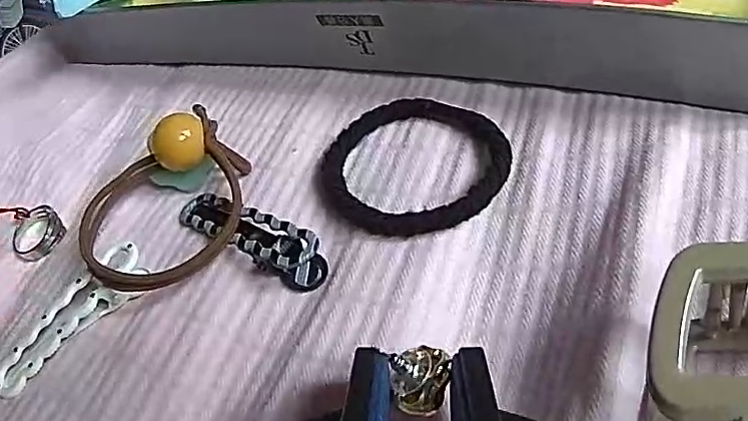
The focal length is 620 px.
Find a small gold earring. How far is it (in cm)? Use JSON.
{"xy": [420, 378], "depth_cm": 12.0}
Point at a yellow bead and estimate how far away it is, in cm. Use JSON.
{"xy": [182, 137], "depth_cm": 17.6}
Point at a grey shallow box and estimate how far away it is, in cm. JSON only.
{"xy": [528, 55], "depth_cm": 18.3}
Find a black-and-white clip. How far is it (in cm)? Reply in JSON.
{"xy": [267, 241], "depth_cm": 16.3}
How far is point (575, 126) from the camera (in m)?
0.178
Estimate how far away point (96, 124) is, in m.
0.225
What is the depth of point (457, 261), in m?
0.151
